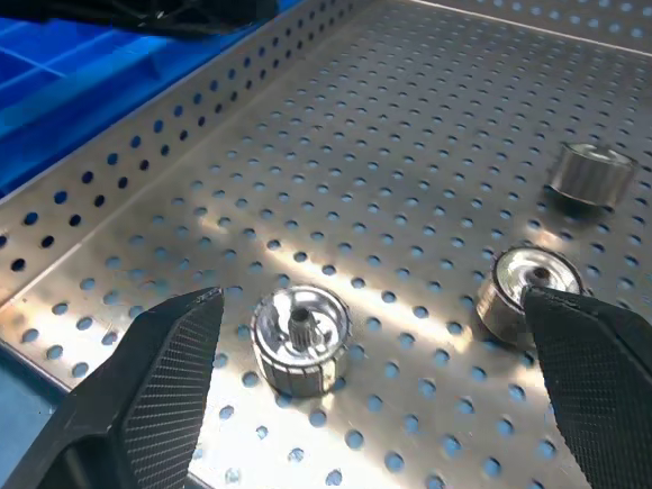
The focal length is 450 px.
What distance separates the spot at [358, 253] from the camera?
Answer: 8.9 inches
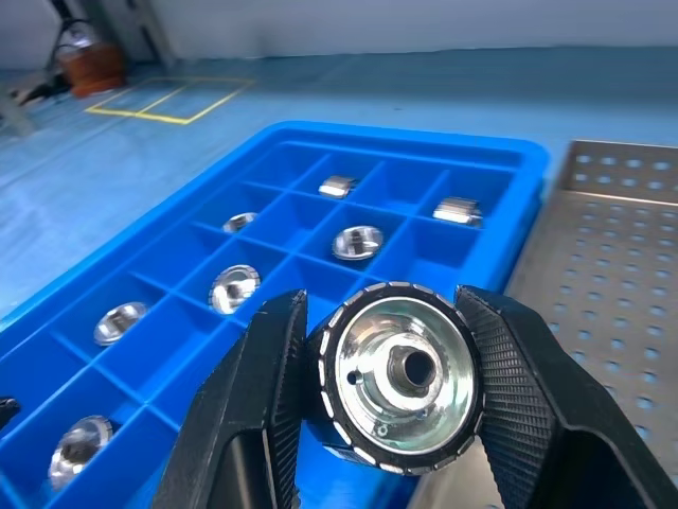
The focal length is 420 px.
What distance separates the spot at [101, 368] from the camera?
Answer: 8.9 inches
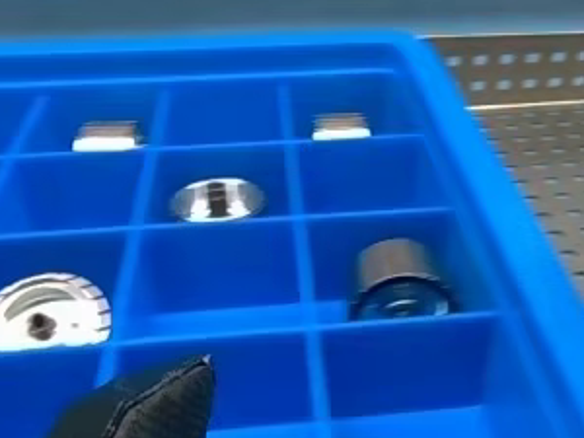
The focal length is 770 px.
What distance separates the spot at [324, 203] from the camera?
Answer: 12.4 inches
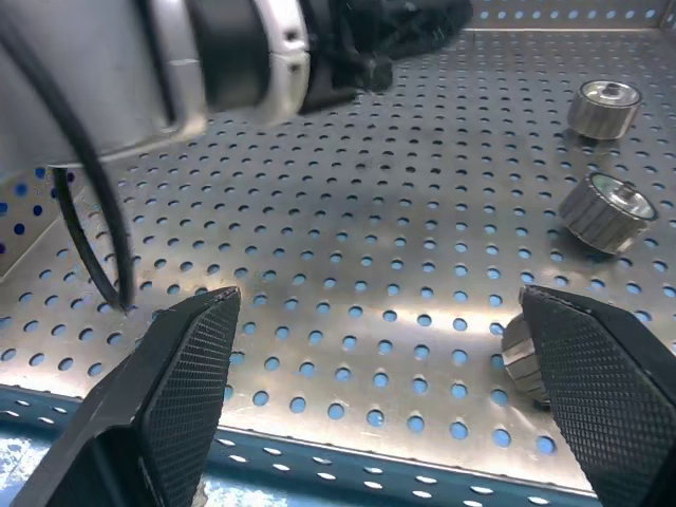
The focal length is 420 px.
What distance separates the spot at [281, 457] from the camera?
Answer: 5.7 inches
